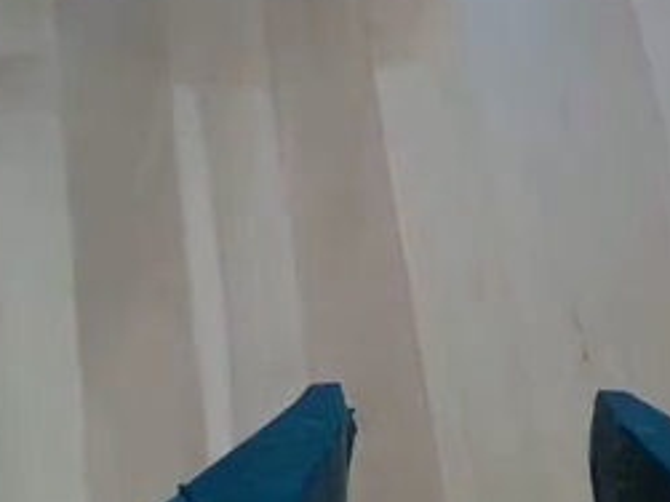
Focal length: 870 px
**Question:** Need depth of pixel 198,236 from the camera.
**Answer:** 390 millimeters.

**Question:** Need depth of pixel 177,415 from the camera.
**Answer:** 364 millimeters.

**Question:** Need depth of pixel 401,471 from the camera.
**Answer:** 363 millimeters.

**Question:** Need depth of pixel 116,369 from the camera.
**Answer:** 368 millimeters.

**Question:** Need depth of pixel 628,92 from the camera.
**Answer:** 430 millimeters.

